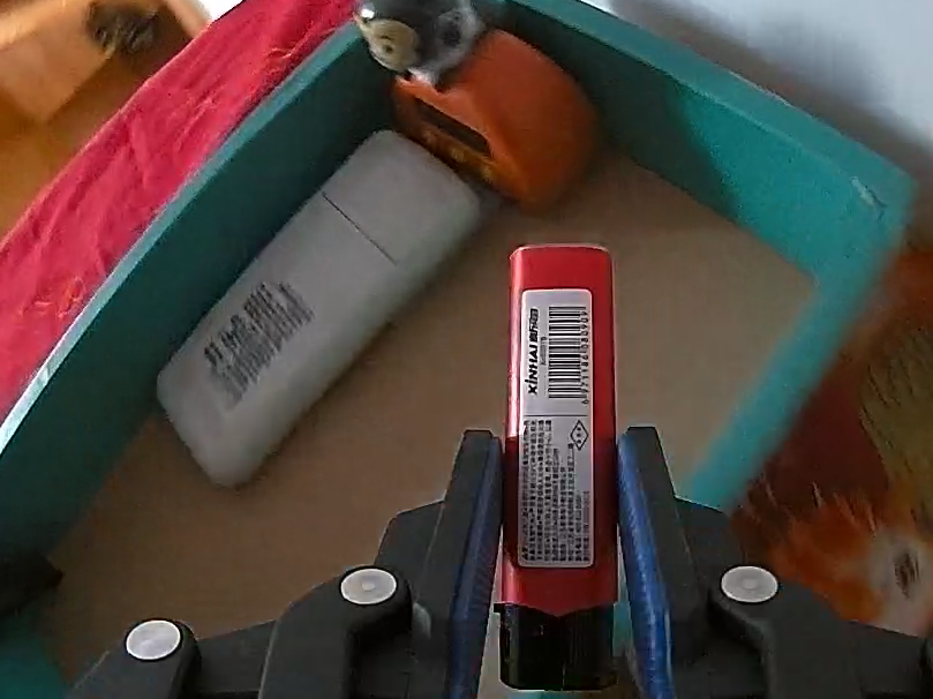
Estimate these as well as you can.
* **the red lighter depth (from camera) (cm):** 11.2
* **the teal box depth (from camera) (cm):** 19.3
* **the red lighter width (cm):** 1.7
